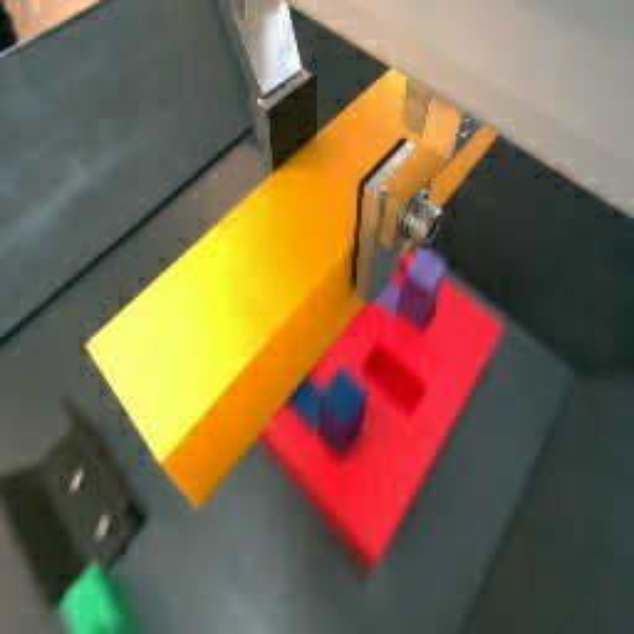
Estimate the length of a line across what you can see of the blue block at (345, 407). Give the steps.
Real span ≈ 5.4 cm
Edges: (321, 432), (363, 390)
Span in pixels = √((363 − 321)² + (432 − 390)²) = 59 px
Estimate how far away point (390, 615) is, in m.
0.349
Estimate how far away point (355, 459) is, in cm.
35.3
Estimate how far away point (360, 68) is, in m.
0.462
